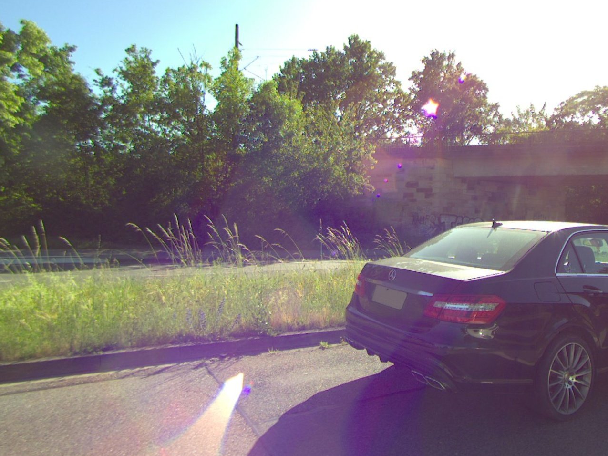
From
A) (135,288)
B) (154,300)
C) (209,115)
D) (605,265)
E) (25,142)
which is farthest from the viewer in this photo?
(25,142)

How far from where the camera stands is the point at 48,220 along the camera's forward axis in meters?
28.2

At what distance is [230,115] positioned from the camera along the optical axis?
22.7m

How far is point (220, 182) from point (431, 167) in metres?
13.3

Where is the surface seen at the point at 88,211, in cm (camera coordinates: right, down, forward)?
(-1197, -93, 2786)

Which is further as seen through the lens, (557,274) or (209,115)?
(209,115)

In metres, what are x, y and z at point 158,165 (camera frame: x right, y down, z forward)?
(-7.57, -3.15, 25.61)

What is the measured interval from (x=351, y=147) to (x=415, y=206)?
6.92 m

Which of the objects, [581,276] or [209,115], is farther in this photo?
[209,115]

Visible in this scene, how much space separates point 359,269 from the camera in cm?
315

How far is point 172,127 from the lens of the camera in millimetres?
26235

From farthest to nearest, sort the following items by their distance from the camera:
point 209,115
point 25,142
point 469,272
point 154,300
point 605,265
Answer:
point 25,142
point 209,115
point 154,300
point 605,265
point 469,272

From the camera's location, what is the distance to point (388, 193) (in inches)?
1204

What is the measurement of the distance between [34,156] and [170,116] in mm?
7554

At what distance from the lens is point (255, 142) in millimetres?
26271

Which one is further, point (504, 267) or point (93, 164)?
point (93, 164)

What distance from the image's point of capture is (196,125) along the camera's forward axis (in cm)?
2513

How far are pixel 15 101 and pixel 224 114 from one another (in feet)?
29.0

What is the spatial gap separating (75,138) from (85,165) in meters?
2.55

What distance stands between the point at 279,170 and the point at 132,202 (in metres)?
8.81

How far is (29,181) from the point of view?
1071 inches

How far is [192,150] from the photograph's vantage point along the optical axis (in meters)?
26.5

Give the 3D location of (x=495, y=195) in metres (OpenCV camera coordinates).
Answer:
(13.36, -2.17, 31.50)
